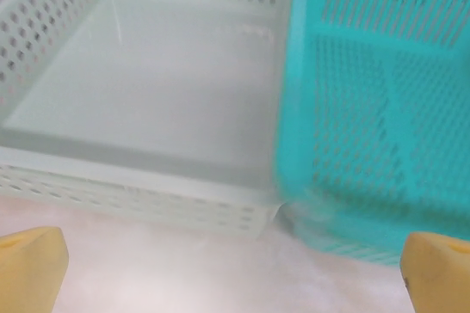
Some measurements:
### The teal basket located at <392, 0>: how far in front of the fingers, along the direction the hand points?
Approx. 347 millimetres.

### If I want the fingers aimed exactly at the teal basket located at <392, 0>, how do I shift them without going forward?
The offset is 184 millimetres right and 29 millimetres up.

